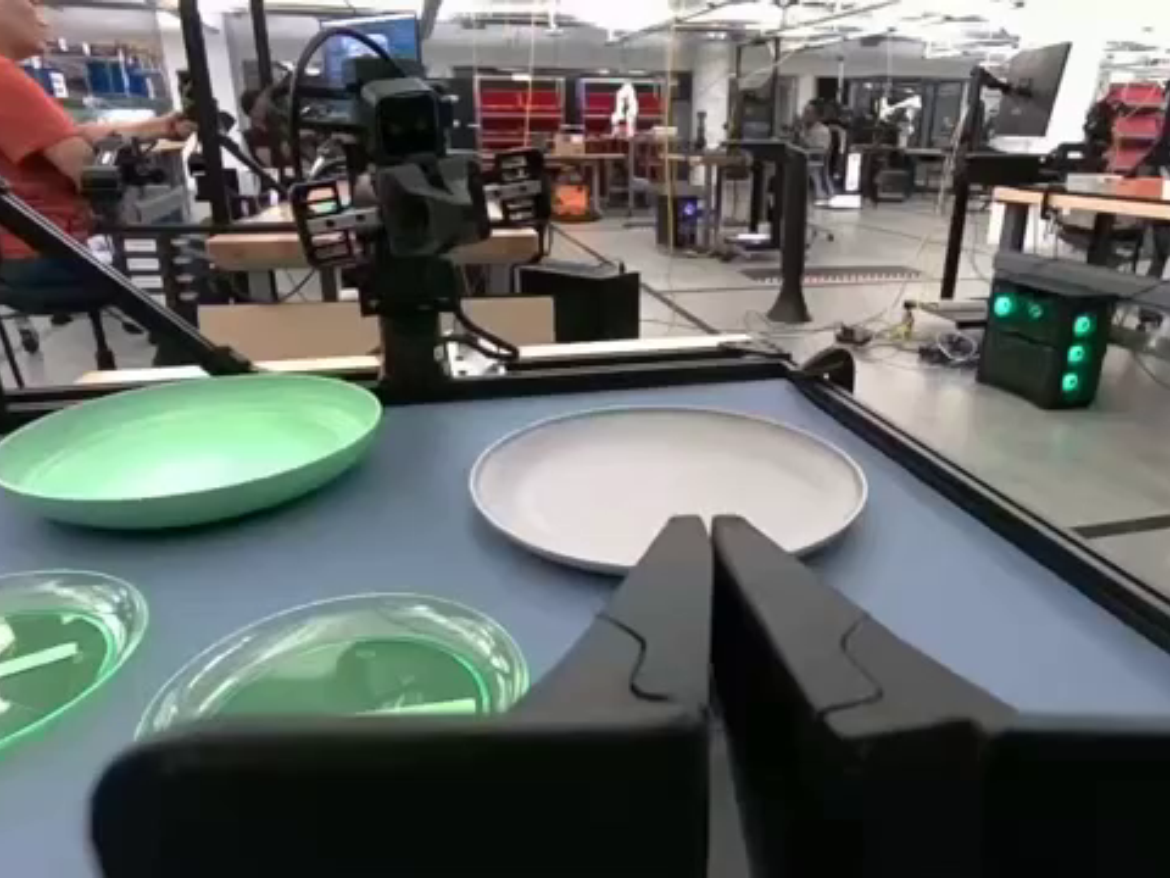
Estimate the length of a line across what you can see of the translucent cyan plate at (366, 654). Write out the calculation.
True size ≈ 15.3 cm
Edges: (182, 670), (518, 648)
Size in the image = √((518 − 182)² + (670 − 648)²) = 337 px
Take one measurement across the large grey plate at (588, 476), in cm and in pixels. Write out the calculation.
True size ≈ 25.6 cm
Edges: (477, 504), (855, 465)
Size in the image = √((855 − 477)² + (504 − 465)²) = 380 px
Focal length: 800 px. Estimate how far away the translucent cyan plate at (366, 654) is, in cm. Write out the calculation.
Depth = focal length × true size ÷ size in the image = 800 × 15.3 ÷ 337 = 36.3 cm
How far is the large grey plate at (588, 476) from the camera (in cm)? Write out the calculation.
Depth = focal length × true size ÷ size in the image = 800 × 25.6 ÷ 380 = 53.9 cm
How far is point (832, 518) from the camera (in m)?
0.496
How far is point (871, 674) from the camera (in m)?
0.065
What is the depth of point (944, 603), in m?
0.415
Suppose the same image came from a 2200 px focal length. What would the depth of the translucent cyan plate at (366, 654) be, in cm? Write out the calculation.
Depth = focal length × true size ÷ size in the image = 2200 × 15.3 ÷ 337 = 99.9 cm
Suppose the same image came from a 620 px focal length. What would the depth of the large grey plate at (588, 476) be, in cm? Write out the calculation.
Depth = focal length × true size ÷ size in the image = 620 × 25.6 ÷ 380 = 41.8 cm
